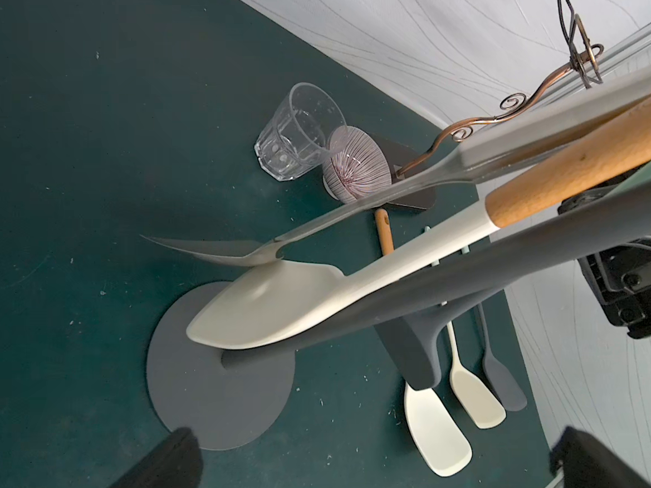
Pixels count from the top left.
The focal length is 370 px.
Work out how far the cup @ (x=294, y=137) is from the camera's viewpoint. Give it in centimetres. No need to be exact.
Approximately 40 centimetres.
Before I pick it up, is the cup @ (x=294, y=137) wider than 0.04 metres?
Yes.
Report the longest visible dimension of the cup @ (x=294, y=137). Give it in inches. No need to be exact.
Approximately 4 inches.
